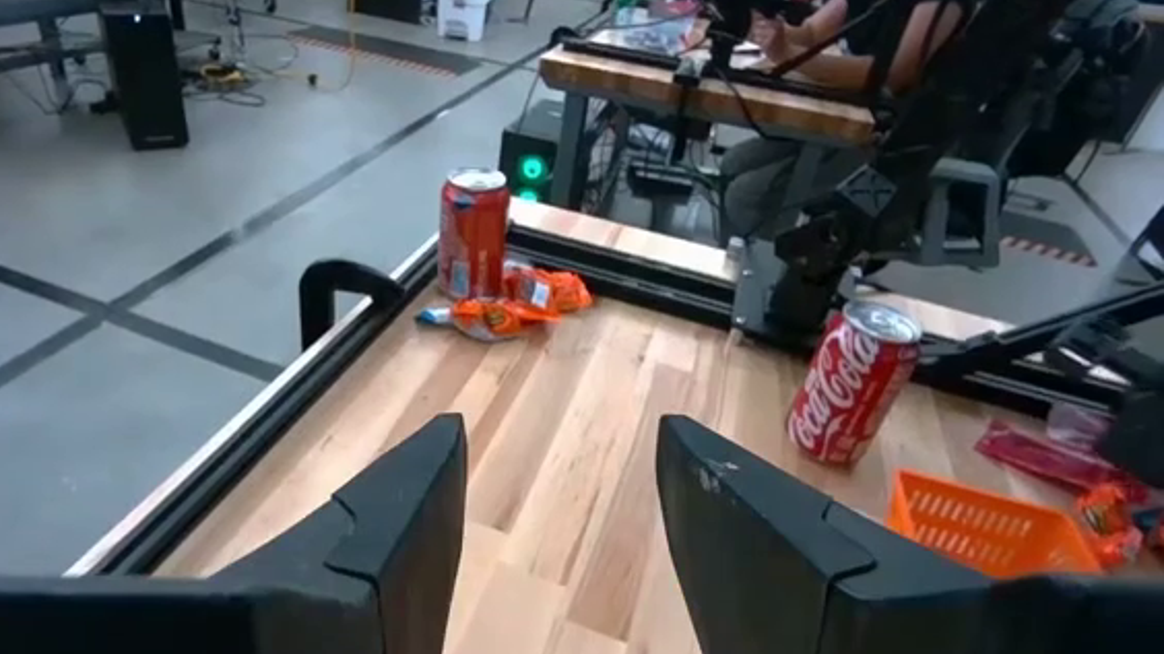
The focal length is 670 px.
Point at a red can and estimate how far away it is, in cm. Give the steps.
Pixel: (863, 362)
Edge pixels: (815, 458), (890, 309)
Span in pixels = sqrt((890 - 815)^2 + (458 - 309)^2) = 167 px
True span: about 12.9 cm
Depth = focal length * true span / span in pixels = 670 * 12.9 / 167 = 51.8 cm
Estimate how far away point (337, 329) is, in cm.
58.9
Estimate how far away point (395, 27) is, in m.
5.30
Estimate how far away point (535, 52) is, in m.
5.21
